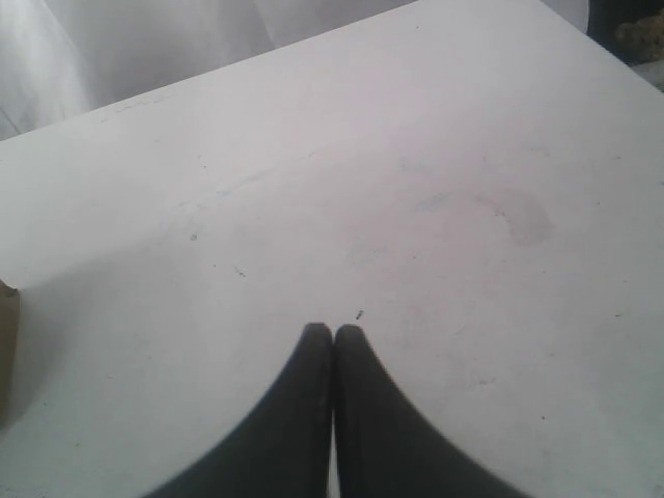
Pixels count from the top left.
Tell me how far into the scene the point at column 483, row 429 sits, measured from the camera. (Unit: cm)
25.7
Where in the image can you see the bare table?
column 415, row 156
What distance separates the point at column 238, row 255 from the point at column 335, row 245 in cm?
7.8
